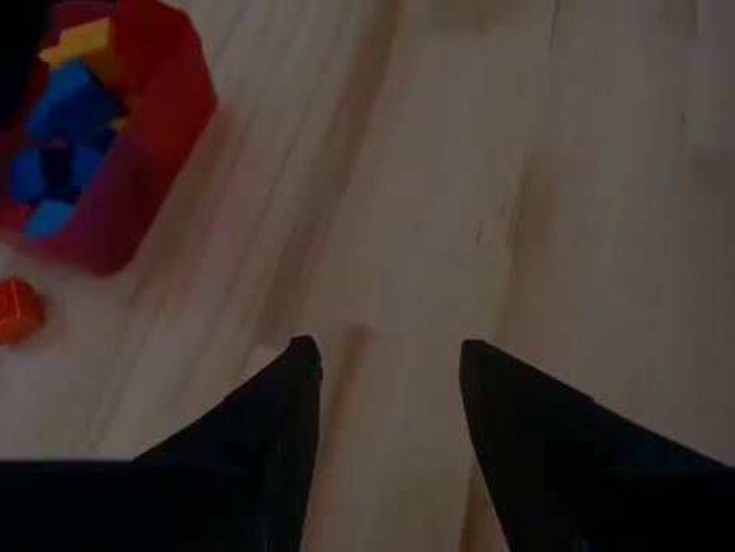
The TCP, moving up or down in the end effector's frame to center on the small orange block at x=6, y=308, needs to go 7.0 centimeters down.
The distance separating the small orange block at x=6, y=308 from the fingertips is 31.1 centimeters.
